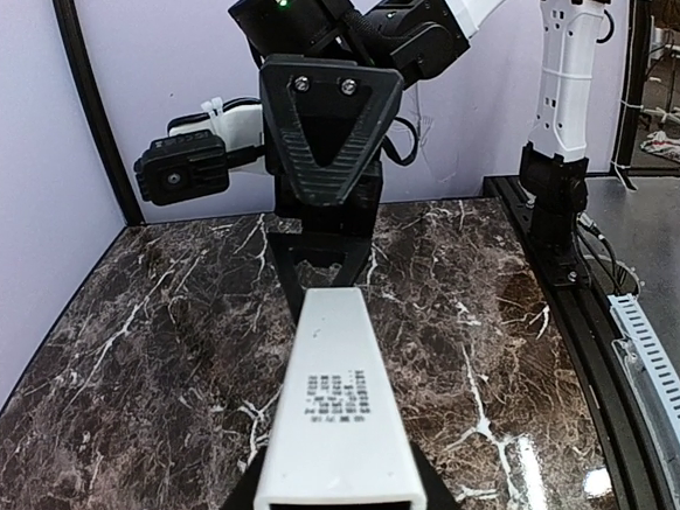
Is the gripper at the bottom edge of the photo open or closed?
It is closed around the long white object.

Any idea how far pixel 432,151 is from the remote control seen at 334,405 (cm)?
Approx. 67.0 cm

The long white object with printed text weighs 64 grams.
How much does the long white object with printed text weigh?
64 grams

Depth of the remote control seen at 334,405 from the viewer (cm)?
Approx. 8.7 cm

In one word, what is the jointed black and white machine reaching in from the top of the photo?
Robot

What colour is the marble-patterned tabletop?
Dark brown with white veins

